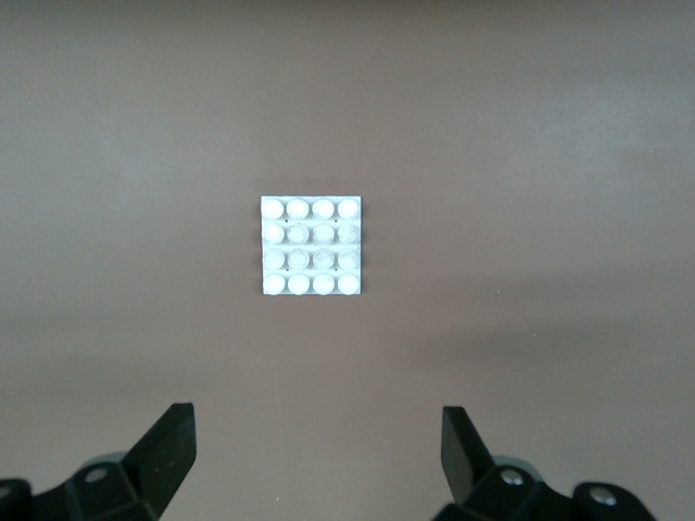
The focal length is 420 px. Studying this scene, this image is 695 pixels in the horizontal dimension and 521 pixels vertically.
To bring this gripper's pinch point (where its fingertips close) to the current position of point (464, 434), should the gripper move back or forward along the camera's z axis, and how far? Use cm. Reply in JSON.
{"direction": "back", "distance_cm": 3.8}

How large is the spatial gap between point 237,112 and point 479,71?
308 mm

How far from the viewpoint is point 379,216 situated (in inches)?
21.53

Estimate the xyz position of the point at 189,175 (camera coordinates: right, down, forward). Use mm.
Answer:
(-205, -111, 535)

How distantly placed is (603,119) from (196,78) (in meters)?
0.518

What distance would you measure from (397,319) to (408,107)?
0.900ft

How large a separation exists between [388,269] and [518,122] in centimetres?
25.1

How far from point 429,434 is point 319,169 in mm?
395

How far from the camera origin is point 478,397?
0.583 meters

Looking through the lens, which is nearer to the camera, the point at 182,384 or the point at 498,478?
the point at 498,478

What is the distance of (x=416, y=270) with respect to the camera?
1.828 feet

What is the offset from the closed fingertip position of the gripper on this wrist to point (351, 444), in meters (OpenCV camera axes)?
(0.012, 0.197, 0.426)

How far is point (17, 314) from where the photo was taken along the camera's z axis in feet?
1.825

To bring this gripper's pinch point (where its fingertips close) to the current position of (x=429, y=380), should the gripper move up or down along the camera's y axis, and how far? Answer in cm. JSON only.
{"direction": "down", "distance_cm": 10.3}

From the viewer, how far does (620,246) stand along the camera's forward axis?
0.556 meters

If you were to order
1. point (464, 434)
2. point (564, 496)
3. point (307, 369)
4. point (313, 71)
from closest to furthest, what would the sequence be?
point (564, 496) < point (464, 434) < point (313, 71) < point (307, 369)

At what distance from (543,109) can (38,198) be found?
0.657 m

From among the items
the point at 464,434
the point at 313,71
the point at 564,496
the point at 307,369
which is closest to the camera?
the point at 564,496

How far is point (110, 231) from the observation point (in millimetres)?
543

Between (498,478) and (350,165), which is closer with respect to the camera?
(498,478)

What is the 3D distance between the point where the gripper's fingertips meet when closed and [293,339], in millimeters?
412

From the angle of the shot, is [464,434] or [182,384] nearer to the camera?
[464,434]

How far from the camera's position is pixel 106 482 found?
103 mm

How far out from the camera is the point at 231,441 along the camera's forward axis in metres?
0.587

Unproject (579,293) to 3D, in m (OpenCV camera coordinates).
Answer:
(0.309, 0.042, 0.564)

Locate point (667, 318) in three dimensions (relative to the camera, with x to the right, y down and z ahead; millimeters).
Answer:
(434, 77, 570)

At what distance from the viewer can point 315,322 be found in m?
0.565
